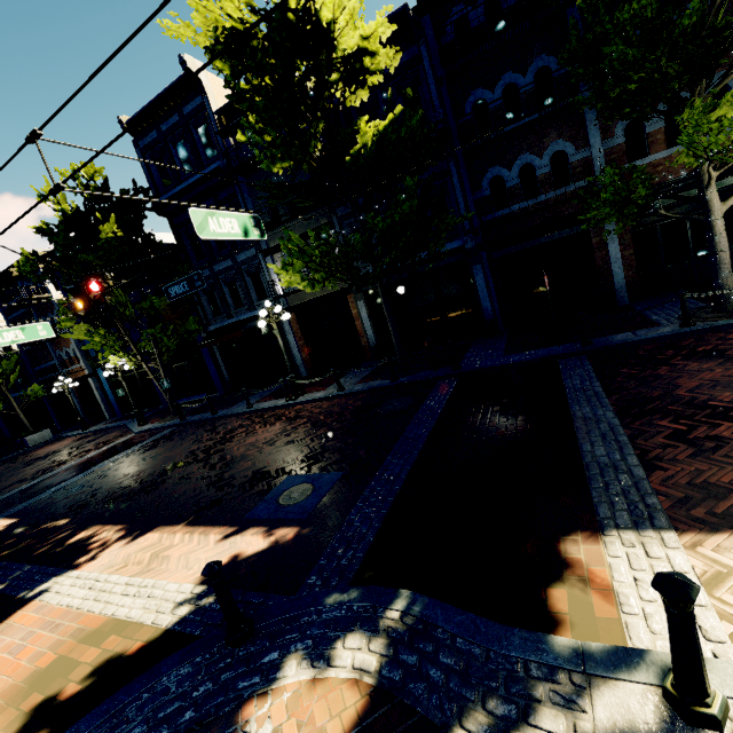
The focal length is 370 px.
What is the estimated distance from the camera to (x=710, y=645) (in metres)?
2.51

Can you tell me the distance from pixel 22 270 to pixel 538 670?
773 inches

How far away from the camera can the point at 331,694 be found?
9.70 feet

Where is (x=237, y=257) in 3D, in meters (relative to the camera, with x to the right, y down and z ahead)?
(-6.30, -5.35, 17.92)

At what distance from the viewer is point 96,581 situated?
572 cm

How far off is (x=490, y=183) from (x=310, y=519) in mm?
12715

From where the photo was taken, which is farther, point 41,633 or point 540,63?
point 540,63

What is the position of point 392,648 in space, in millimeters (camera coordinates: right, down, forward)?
(221, 2418, 3139)

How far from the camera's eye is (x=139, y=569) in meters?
5.68

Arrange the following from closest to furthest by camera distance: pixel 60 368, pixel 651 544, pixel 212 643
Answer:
pixel 651 544 → pixel 212 643 → pixel 60 368

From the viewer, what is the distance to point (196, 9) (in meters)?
7.62

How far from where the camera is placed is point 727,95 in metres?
6.70

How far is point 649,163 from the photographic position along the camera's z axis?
36.5ft

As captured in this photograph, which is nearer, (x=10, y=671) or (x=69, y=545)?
(x=10, y=671)

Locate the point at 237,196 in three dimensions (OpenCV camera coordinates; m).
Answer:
(-5.93, -7.82, 16.86)

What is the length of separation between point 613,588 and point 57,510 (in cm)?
1246

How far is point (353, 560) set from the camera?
441 cm

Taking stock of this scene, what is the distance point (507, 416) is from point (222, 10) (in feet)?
32.6

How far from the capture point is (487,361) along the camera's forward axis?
10586 millimetres

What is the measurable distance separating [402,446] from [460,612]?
3966 mm

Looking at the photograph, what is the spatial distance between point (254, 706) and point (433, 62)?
16.4 metres

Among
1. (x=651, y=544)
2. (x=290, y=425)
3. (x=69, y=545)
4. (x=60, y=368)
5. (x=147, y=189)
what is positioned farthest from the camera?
(x=60, y=368)

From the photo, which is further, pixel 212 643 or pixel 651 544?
pixel 212 643
